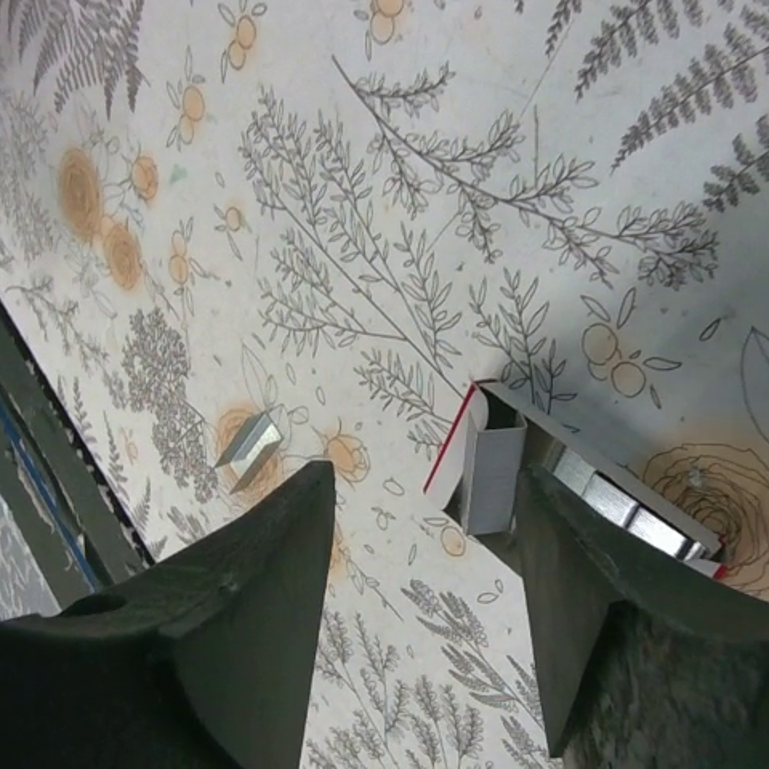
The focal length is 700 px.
Looking at the image, how far left or right of the fingertips is the floral cloth near (716, 215)? Report lengths in cm. Format: JSON Count right as positive.
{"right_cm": 5.9}
Teleop check — nudging the hand 5 centimeters forward, would it still be short of the floral cloth near (716, 215)? Format: JSON
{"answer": false}
